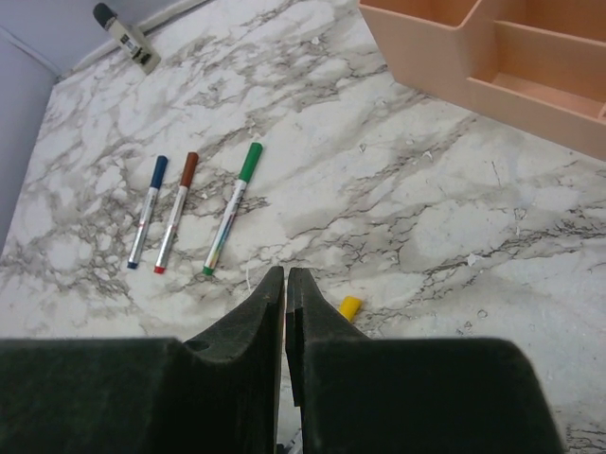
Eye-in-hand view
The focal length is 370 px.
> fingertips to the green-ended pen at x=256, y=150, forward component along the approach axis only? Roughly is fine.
Approximately 9 inches
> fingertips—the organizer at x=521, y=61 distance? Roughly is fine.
Approximately 9 inches
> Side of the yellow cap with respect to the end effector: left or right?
Right
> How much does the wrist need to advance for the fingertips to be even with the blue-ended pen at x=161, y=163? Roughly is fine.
Approximately 11 inches
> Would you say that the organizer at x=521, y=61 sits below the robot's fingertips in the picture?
No
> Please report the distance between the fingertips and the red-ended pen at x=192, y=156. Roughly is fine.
Approximately 13 inches
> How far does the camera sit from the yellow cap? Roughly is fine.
Approximately 11 inches
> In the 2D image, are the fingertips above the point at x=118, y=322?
Yes
